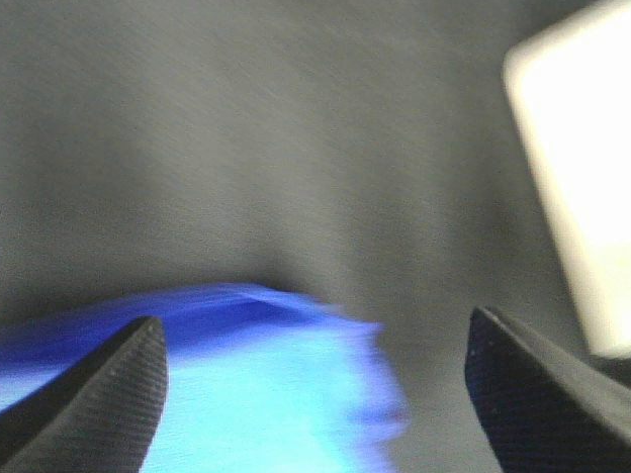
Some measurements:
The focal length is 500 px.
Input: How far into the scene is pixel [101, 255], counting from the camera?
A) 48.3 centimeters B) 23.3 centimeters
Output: B)
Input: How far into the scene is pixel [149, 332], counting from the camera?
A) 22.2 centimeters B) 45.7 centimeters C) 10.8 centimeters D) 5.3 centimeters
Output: C)
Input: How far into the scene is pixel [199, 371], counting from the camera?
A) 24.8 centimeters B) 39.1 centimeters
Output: A)
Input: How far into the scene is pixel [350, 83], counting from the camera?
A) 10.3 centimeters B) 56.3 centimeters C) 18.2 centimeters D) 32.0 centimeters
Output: D)
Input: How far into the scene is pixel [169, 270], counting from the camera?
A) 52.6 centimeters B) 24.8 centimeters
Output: B)
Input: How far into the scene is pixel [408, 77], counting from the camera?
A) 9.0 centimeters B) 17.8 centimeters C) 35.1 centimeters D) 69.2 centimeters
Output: C)
